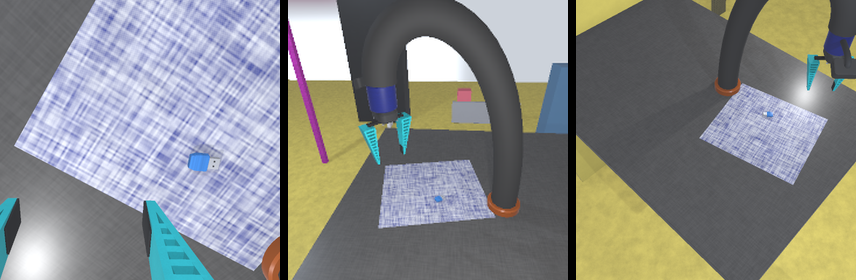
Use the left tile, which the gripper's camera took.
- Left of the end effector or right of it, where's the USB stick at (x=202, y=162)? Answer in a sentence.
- To center on the USB stick at (x=202, y=162), the arm must translate right.
